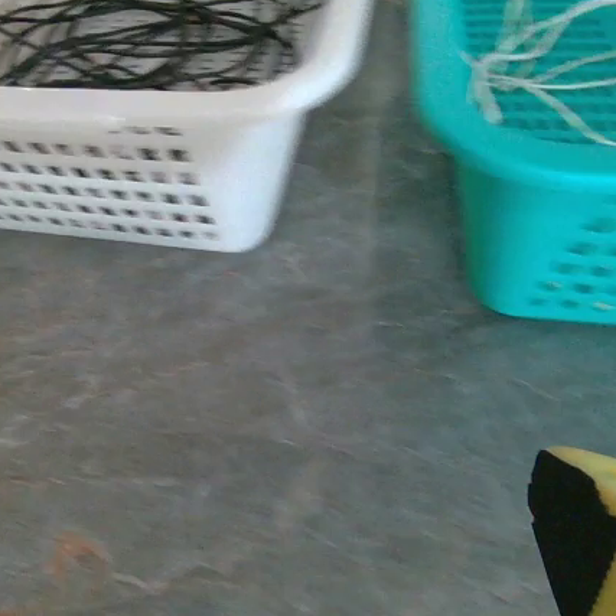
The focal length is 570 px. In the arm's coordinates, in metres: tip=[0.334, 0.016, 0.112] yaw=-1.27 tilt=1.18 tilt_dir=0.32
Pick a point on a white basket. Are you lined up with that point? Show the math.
White basket: pixel (74, 169)
Where the gripper would land, going straight down: (268, 611)
Gap right in the picture ≈ -0.065 m
Gap up in the picture ≈ 0.128 m
Picture right, in the arm's axes = (cos(yaw), sin(yaw)) = (cos(-1.27), sin(-1.27)) = (0.296, -0.955)
Picture up, in the arm's axes = (-sin(yaw), cos(yaw)) = (0.955, 0.296)
Move = gap right × picture right + gap up × picture up = -0.065 × (0.296, -0.955) + 0.128 × (0.955, 0.296) = (0.103, 0.100) m
New position = tip + move = (0.334, 0.016) + (0.103, 0.100) = (0.437, 0.116) m
Length of the move = √(0.103² + 0.100²) = 0.144 m
Lined up (within 0.02 m)? 0.144 ≥ 0.02, so no
